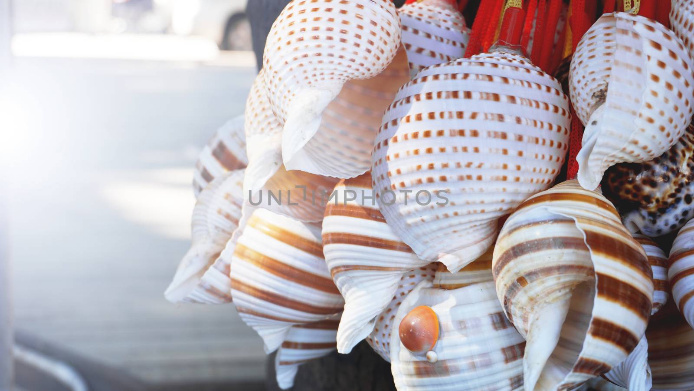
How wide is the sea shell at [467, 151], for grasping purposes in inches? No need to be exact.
4
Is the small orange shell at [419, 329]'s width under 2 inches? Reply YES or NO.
YES
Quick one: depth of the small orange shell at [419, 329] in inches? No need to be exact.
16
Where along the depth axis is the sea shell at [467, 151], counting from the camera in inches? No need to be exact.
15
